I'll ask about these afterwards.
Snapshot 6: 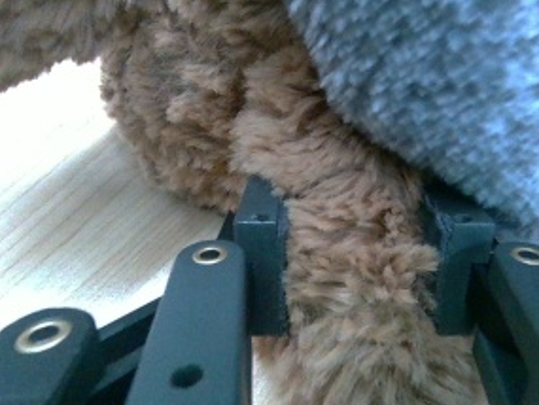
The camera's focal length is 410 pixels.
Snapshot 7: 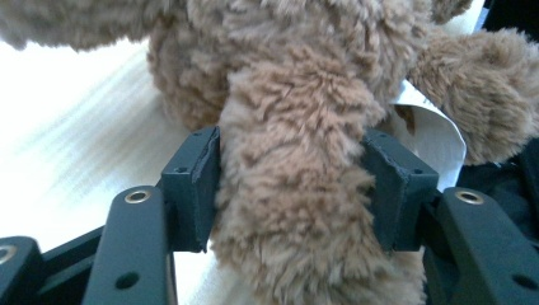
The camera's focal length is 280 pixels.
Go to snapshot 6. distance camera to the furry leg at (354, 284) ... 84 mm
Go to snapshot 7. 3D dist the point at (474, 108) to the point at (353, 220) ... 93 mm
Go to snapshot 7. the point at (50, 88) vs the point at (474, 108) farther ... The point at (50, 88)
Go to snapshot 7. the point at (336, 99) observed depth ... 93 mm
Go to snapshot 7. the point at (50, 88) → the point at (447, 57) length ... 224 mm
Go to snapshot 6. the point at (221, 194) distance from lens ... 137 mm
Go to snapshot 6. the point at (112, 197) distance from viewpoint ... 158 mm
